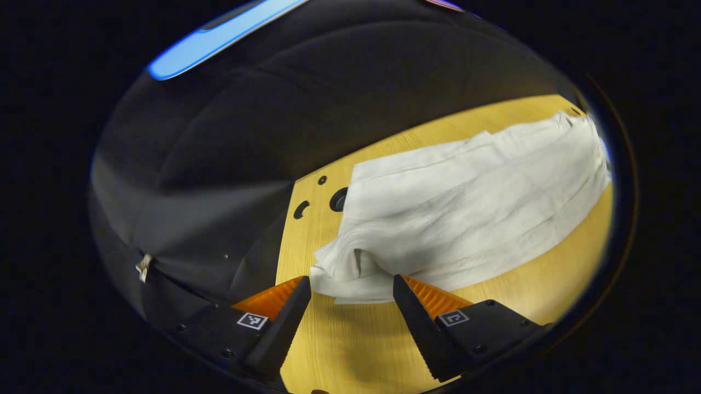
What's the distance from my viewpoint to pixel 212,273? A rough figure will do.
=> 358 mm.
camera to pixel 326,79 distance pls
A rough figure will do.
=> 188 mm.
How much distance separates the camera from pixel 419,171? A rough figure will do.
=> 248 mm.
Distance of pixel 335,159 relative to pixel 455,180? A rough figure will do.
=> 247 mm.
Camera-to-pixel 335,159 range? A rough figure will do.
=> 367 mm.
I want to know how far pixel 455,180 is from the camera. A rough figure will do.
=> 204 mm.
